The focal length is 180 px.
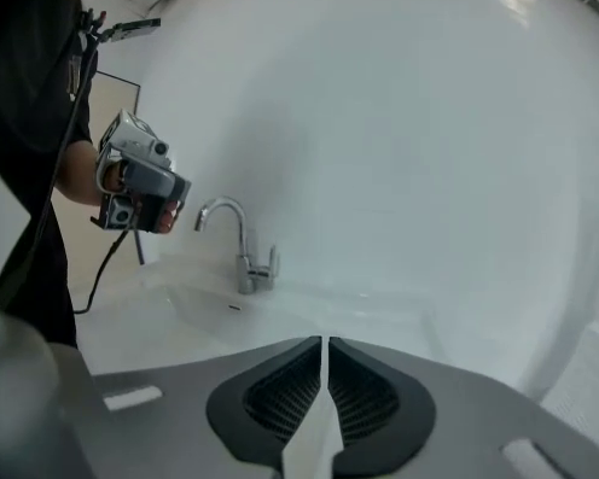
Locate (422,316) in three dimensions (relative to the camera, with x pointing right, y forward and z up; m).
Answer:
(0.310, 0.379, -0.200)

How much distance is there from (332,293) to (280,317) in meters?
0.151

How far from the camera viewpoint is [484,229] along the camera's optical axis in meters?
0.304

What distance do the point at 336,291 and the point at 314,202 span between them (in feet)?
0.806

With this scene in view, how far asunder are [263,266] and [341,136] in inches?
16.06

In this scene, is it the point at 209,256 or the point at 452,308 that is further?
the point at 209,256

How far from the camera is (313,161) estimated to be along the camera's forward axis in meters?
0.463

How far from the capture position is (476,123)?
0.283 m

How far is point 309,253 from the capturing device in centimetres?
49.2

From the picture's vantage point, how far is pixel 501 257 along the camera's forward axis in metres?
0.287

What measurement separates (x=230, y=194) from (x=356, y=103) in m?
0.459

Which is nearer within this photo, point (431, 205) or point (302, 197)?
point (431, 205)

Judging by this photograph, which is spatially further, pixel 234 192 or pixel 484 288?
pixel 234 192

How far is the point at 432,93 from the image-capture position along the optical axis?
1.043 feet

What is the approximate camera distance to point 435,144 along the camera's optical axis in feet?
1.105

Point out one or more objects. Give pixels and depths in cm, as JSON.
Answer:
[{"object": "faucet", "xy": [245, 251], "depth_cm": 50.8}]

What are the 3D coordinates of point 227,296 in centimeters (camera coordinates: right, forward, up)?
(-21.6, 52.3, -16.5)

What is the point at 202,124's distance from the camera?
613mm
